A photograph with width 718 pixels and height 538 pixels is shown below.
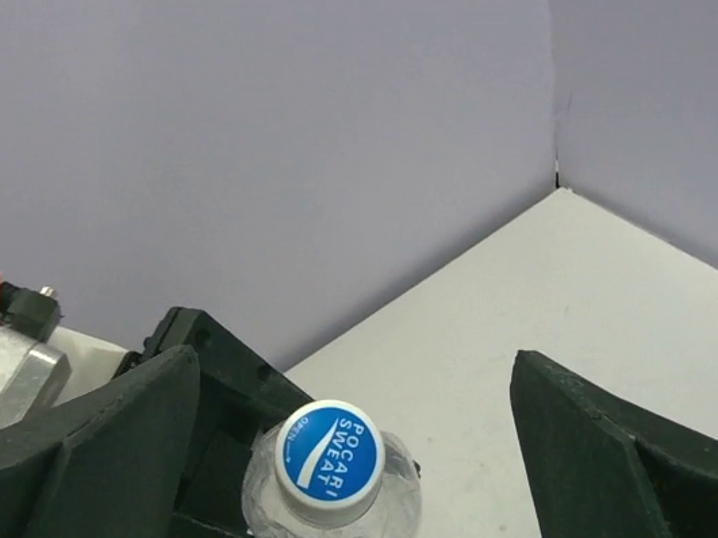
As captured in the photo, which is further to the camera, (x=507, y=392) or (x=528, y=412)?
(x=507, y=392)

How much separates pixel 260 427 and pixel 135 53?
0.428 metres

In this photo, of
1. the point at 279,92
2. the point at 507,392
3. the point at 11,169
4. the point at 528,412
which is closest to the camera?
the point at 528,412

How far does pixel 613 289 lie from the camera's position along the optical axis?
2.664 feet

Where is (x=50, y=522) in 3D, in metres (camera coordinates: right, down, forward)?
(-0.042, 0.034, 0.078)

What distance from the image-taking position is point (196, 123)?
61.8 cm

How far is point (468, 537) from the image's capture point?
62.7cm

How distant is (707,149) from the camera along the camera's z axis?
712 mm

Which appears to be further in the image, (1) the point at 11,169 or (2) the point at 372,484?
(1) the point at 11,169

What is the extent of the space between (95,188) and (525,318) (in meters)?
0.567

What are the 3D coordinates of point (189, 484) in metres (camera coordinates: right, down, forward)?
(-0.072, 0.092, 0.248)

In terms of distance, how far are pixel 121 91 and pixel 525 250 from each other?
2.007 feet

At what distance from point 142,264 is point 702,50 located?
67.0 cm

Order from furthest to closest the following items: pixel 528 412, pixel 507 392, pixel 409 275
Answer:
pixel 409 275
pixel 507 392
pixel 528 412

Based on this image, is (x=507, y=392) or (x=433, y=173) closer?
(x=507, y=392)

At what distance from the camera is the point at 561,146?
940mm

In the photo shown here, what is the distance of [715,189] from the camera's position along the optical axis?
732 millimetres

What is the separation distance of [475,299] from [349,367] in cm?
21.0

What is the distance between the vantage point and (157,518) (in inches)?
4.72

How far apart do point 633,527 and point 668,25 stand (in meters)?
0.734

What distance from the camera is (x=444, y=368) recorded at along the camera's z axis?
0.794 meters

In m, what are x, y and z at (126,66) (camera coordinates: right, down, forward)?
(-0.218, -0.190, 0.555)

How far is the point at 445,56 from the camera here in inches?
29.35
